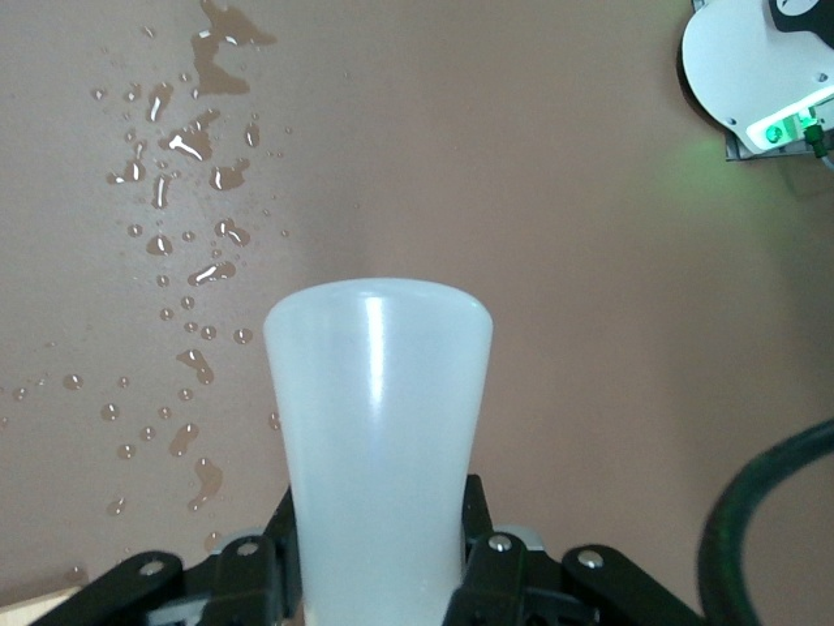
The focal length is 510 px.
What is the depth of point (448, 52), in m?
0.448
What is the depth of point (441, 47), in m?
0.446
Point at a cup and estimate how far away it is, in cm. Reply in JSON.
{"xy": [378, 359], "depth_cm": 12.2}
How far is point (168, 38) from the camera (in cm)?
38.4
